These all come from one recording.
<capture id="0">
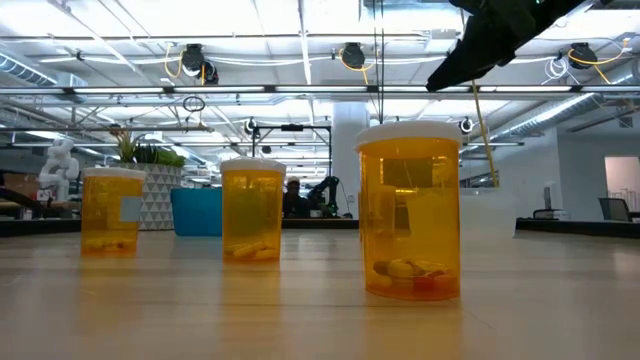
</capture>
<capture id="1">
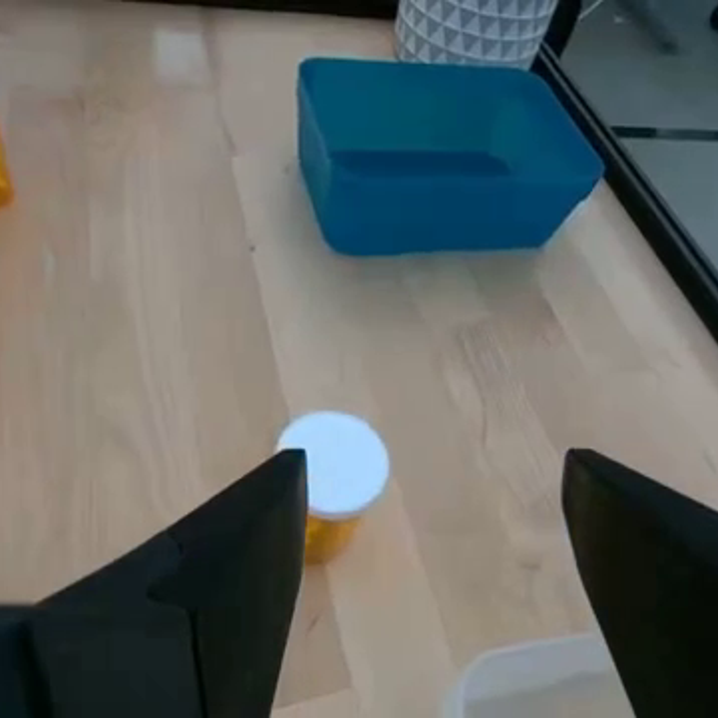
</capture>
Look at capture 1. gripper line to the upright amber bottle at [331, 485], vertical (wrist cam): 74mm down.
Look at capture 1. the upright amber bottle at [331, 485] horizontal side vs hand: Left.
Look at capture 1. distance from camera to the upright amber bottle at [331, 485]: 245mm.
